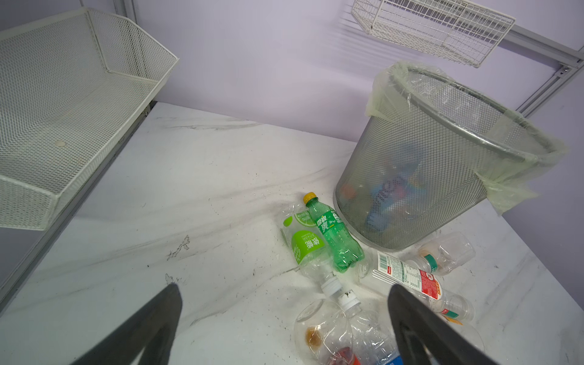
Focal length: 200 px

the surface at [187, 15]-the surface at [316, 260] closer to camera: The surface at [316, 260].
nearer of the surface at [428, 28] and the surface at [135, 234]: The surface at [135, 234].
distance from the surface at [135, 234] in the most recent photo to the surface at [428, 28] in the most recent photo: 78.1 cm.
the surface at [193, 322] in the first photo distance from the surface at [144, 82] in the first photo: 40.4 cm.
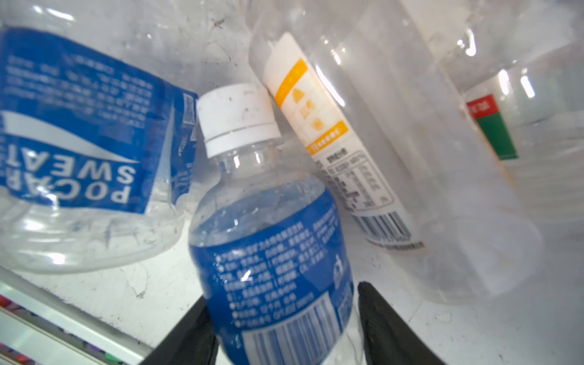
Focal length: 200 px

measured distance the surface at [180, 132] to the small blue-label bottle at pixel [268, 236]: 5.7 cm.
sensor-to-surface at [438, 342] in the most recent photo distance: 13.2 cm.
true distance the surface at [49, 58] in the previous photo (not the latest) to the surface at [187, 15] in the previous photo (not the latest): 31.1 cm.
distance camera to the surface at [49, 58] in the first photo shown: 28.1 cm.
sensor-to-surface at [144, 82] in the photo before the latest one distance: 39.7 cm.
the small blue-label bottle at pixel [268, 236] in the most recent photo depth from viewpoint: 6.1 cm.
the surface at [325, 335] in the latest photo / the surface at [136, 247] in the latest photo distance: 7.5 cm.
